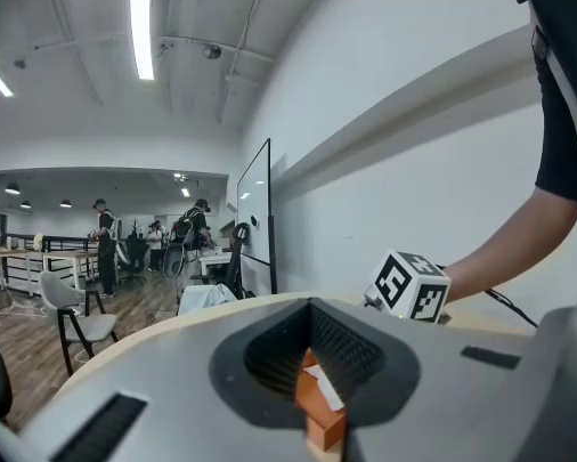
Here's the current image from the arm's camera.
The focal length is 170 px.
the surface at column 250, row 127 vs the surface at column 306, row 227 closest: the surface at column 306, row 227
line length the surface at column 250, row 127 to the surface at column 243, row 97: 0.52 meters
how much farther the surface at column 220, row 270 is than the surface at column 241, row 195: 0.62 meters
